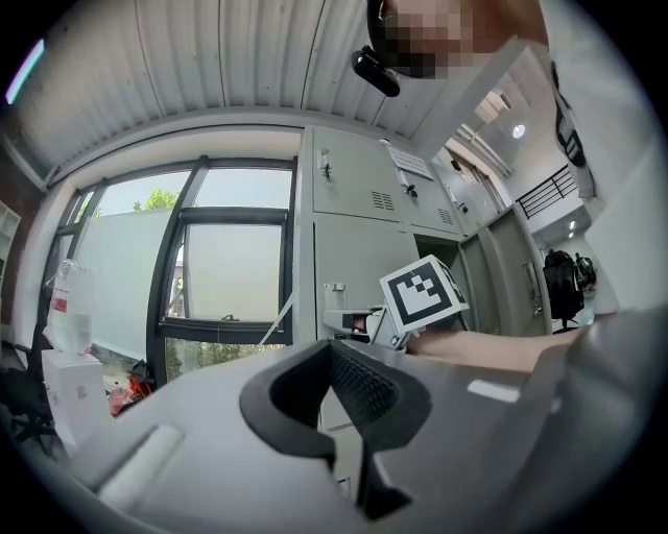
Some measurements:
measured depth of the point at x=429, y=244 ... 18.9 in
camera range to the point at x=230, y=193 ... 46.7 in
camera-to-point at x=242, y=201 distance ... 47.0 in
